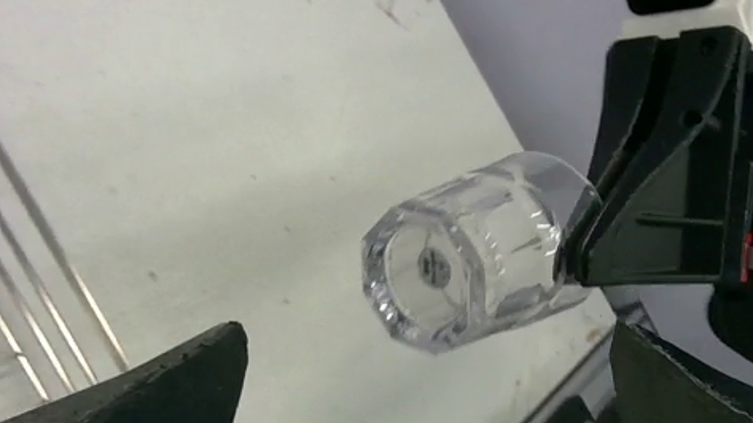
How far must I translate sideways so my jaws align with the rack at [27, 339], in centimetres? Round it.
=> left 25
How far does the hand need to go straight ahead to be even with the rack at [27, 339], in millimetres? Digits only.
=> 134
